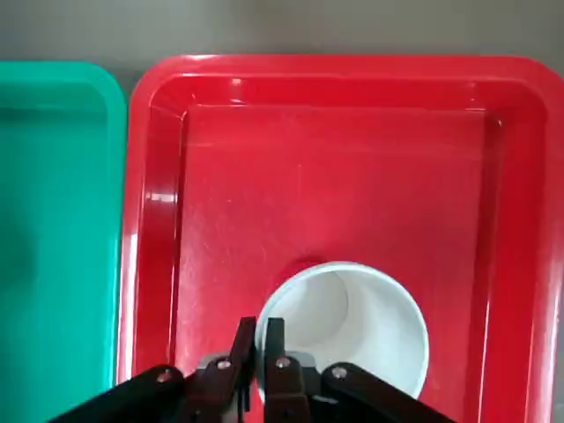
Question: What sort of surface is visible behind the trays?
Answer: A plain grey surface is visible behind the trays.

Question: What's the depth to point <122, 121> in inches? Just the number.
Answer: 8.7

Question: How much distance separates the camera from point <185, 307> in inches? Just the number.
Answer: 9.7

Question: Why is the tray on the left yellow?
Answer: The tray on the left is actually green, not yellow.

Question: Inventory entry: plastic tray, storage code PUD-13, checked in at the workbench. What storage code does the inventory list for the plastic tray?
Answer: PUD-13

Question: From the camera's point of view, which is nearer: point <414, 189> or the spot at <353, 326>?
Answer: spot at <353, 326>

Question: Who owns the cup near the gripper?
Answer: I can't tell from the photo who owns the cup.

